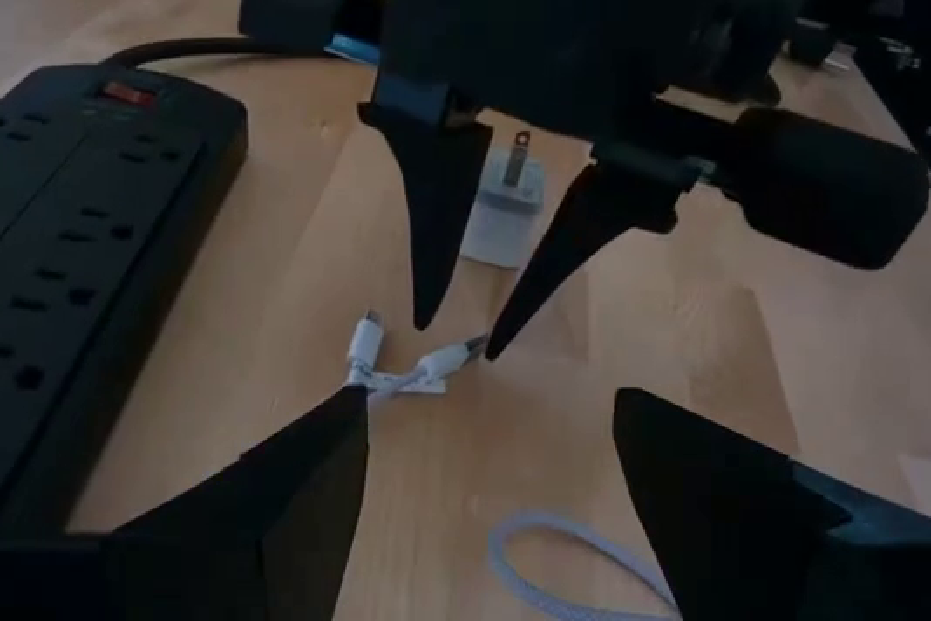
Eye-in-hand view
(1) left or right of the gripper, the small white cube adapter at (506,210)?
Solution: right
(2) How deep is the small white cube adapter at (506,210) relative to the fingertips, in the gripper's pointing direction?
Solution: 13.6 cm
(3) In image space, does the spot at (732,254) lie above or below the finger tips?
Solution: above
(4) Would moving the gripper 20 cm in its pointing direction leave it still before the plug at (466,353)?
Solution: no
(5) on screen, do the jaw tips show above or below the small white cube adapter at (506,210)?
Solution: below
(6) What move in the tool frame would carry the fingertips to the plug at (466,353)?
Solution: right: 0.1 cm, down: 3.3 cm and forward: 10.1 cm
